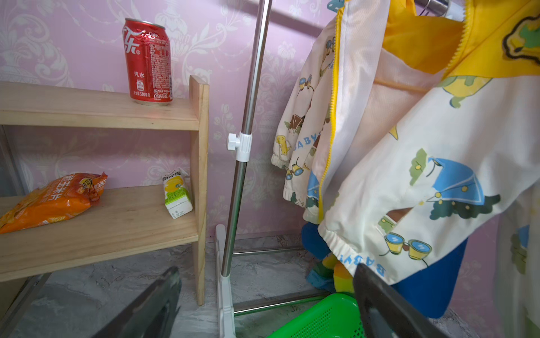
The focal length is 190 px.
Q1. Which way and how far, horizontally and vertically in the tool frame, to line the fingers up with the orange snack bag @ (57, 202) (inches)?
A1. 14.5 inches to the left and 4.5 inches down

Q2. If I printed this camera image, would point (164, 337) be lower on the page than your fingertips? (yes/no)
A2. Yes

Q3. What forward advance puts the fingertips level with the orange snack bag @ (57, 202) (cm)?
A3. 20.5 centimetres

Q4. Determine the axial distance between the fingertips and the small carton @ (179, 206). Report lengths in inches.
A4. 10.1 inches

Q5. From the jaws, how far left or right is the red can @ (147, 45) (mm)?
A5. 183 millimetres to the left

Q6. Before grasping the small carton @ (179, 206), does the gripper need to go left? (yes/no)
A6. Yes

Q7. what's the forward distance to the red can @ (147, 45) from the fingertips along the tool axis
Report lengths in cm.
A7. 27.1 centimetres

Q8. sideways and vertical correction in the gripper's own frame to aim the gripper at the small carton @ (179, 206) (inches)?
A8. 7.3 inches to the left and 6.3 inches down

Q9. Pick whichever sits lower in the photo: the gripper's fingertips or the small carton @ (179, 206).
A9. The gripper's fingertips

